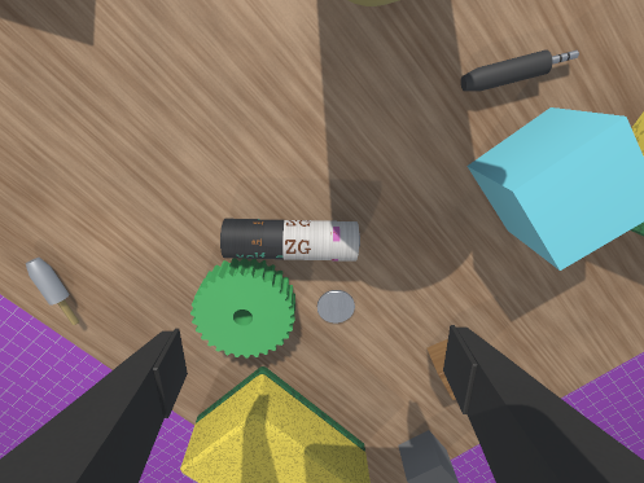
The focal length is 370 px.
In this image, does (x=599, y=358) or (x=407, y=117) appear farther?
(x=599, y=358)

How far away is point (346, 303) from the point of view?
0.221m

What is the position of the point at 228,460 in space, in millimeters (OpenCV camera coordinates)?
(-56, 129, 219)

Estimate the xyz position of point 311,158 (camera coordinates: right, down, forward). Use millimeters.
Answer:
(-6, -43, 187)

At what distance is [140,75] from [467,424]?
11.79 inches

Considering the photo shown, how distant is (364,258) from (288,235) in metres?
0.052

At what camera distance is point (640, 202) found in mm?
153

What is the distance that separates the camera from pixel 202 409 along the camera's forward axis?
25.6 cm

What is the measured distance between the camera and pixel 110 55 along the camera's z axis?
16.4 centimetres

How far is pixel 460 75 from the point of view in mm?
173

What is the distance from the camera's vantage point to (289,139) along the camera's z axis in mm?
183

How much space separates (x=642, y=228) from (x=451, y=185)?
0.298 feet

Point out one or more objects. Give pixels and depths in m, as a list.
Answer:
- battery [289,240]: 0.183 m
- cube [428,465]: 0.251 m
- gear [249,294]: 0.198 m
- sponge [279,457]: 0.219 m
- block [569,183]: 0.148 m
- coin [336,306]: 0.222 m

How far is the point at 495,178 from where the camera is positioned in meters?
0.165

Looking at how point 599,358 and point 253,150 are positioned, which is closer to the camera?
point 253,150

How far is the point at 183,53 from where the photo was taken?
6.50 inches

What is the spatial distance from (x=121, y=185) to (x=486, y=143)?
0.623 ft
